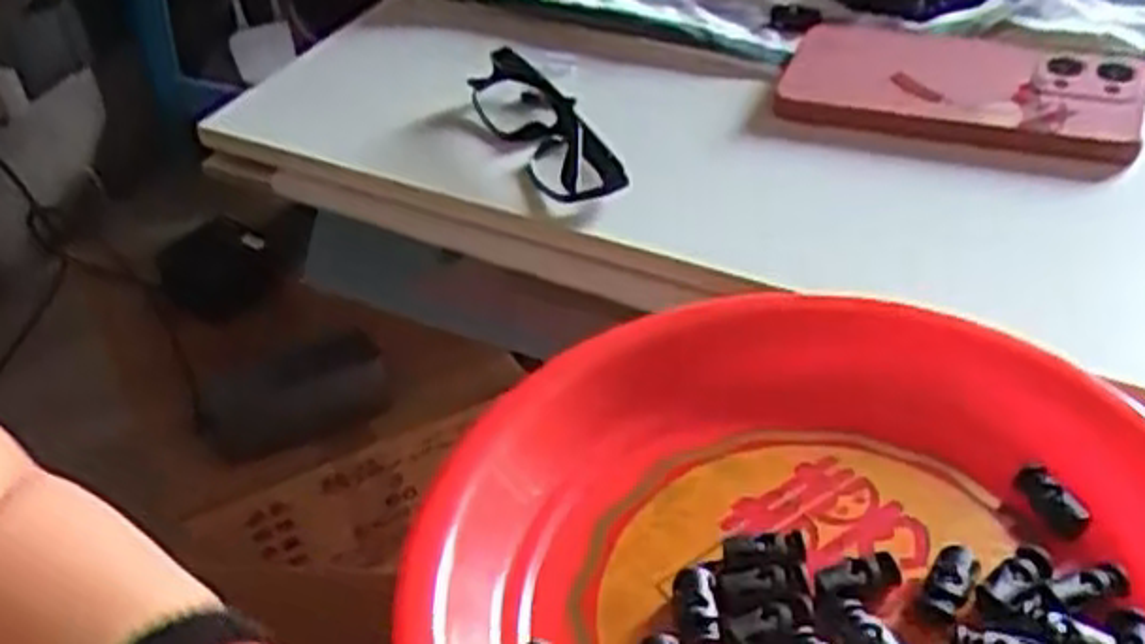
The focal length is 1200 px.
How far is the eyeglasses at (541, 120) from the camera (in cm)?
57.8
